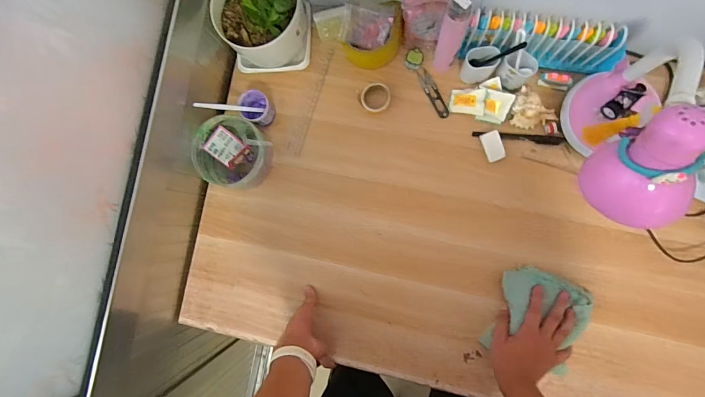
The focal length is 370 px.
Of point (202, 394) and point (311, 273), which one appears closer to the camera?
point (311, 273)

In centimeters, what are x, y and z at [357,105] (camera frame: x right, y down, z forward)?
(0.8, -16.1, 64.1)

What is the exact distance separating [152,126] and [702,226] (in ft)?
2.756

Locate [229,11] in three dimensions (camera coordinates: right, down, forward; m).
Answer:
(-0.198, -0.302, 0.598)

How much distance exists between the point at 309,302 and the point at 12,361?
364 mm

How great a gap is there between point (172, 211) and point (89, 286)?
16.1cm

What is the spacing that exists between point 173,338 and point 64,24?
20.00 inches

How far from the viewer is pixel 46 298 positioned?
40.2 centimetres

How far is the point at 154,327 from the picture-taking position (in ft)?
1.943

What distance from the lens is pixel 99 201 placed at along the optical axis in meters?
0.446

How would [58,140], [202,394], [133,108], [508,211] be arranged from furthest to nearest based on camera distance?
[202,394] → [508,211] → [133,108] → [58,140]

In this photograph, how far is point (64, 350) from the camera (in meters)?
0.435

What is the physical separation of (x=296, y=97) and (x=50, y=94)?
367 mm

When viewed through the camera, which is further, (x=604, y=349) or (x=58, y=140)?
(x=604, y=349)

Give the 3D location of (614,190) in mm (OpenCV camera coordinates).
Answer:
(299, -10, 423)

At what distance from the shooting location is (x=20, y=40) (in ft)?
1.081

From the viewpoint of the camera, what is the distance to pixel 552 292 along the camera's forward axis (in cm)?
58.1

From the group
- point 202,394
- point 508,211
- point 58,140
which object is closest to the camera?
point 58,140

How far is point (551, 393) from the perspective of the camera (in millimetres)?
590

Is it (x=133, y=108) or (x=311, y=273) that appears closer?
(x=133, y=108)

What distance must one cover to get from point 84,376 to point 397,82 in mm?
617

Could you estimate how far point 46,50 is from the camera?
351mm

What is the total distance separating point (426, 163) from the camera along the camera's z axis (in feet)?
2.057
